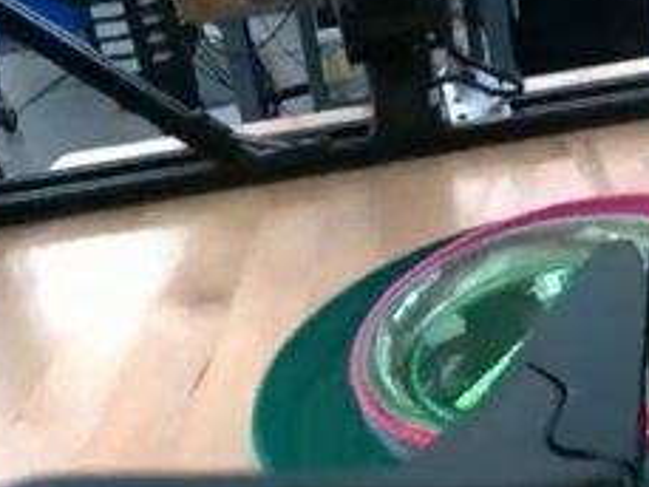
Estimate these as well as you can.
What's the z-distance of the spot at pixel (588, 431) from the camera? Reply in plain English.
Answer: The scene depth at the spot at pixel (588, 431) is 2.5 in.
What's the z-distance of the spot at pixel (276, 448) from the camera? Reply in plain English.
Answer: The scene depth at the spot at pixel (276, 448) is 14.6 in.
What's the z-distance of the spot at pixel (647, 43) from the camera? Reply in plain English.
Answer: The scene depth at the spot at pixel (647, 43) is 103.9 in.
